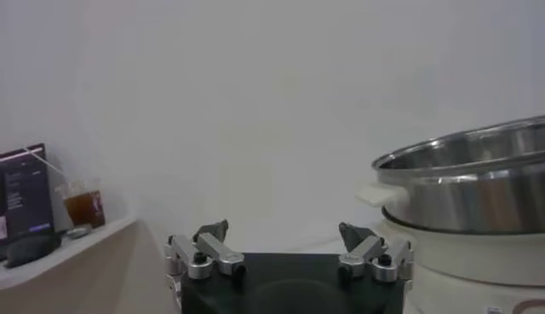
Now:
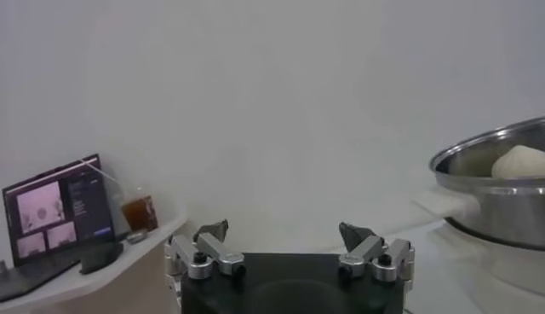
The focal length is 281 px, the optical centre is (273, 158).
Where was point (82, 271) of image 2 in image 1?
[7, 265]
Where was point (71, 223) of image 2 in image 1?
[3, 218]
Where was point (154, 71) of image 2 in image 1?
[115, 62]
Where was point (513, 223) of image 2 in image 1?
[435, 211]
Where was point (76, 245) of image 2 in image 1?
[6, 243]
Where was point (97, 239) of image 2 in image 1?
[32, 235]
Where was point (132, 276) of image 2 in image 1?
[70, 279]
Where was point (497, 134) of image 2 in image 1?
[431, 144]
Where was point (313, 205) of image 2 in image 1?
[269, 208]
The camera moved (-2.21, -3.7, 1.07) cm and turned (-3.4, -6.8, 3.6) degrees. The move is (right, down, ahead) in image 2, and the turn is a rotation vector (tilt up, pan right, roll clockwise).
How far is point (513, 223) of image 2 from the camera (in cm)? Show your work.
Same point in image 1: (435, 211)
Lens distortion: small
With the camera's turn undone = (435, 211) rotated by (3.4, 6.8, -3.6) degrees = (484, 185)
Shift in y = 185 - 223 = -38 px
Pixels from centre = 185 - 158 = 27 px
Depth = (focal length × move down - pixels from centre × move ahead) / shift = (281 × (-3.7) - 27 × 1.07) / (-38) = (-1039.7 - 28.89) / (-38) = -1068.59 / (-38) = 28.1 cm
